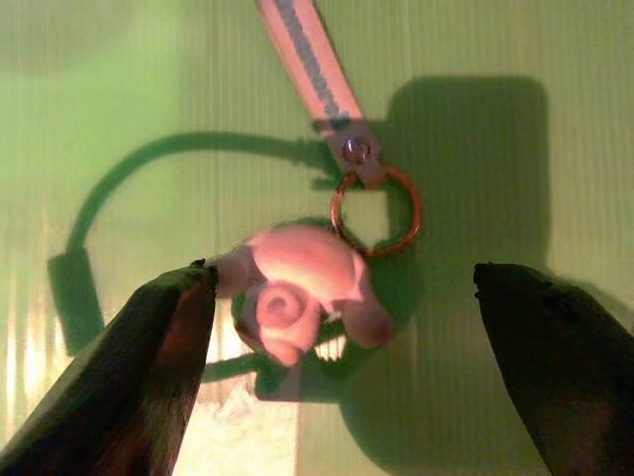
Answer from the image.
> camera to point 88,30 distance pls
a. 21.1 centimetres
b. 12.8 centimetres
b.
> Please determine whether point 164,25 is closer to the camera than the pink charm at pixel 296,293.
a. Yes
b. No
b.
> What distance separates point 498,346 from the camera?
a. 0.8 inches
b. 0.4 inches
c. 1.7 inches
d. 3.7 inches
d.
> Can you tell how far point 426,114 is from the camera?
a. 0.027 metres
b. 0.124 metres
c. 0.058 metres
b.
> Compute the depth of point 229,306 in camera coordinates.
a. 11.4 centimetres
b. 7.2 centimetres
a.
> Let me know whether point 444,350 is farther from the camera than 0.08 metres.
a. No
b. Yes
b.
